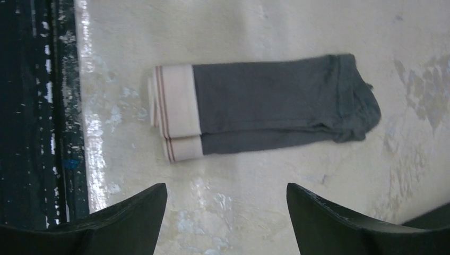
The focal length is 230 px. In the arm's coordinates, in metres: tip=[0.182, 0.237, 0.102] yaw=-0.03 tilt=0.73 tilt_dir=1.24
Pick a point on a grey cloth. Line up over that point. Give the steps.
Grey cloth: pixel (275, 104)
Where the gripper would land: (201, 161)
Gap right in the image ≈ 0.074 m
Gap up in the image ≈ 0.058 m
Image right, in the arm's axes = (cos(yaw), sin(yaw)) = (cos(-0.03), sin(-0.03)) = (1.000, -0.030)
Image up, in the arm's axes = (-sin(yaw), cos(yaw)) = (0.030, 1.000)
Move = gap right · image right + gap up · image up = 0.074 · (1.000, -0.030) + 0.058 · (0.030, 1.000) = (0.076, 0.056) m
New position = tip + move = (0.182, 0.237) + (0.076, 0.056) = (0.258, 0.293) m
Length of the move = √(0.076² + 0.056²) = 0.094 m
Lined up before moving (within 0.02 m)? 0.094 ≥ 0.02, so no
